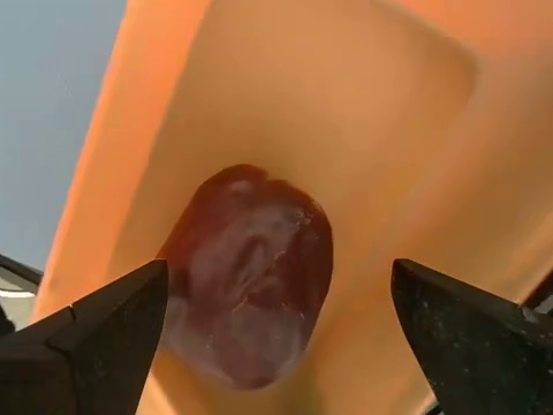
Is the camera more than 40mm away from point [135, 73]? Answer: yes
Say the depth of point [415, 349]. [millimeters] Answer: 96mm
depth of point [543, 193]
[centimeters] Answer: 13.3cm
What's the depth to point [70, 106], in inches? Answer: 6.0in
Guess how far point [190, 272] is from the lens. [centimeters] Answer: 11.2cm
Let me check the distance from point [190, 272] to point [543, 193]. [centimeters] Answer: 12.1cm
